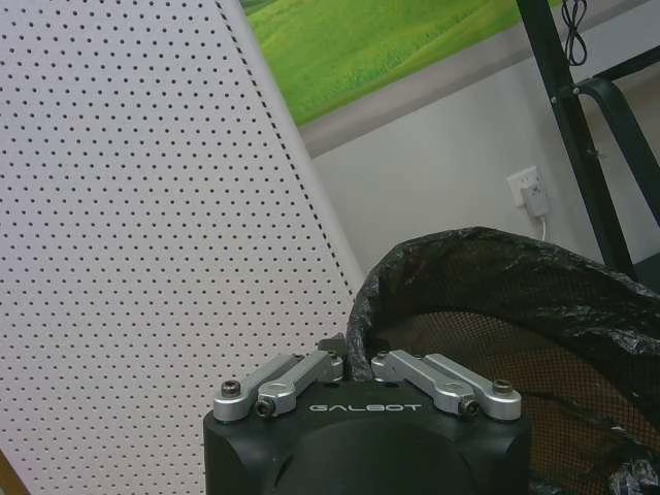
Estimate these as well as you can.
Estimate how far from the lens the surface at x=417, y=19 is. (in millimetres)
1005
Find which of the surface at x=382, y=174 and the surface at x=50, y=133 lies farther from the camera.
surface at x=382, y=174
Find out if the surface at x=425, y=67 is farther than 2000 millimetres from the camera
No.
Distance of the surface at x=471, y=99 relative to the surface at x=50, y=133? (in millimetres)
928
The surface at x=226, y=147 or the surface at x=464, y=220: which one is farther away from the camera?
surface at x=464, y=220
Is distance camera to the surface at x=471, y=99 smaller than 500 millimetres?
No.
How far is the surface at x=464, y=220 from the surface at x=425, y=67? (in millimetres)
403
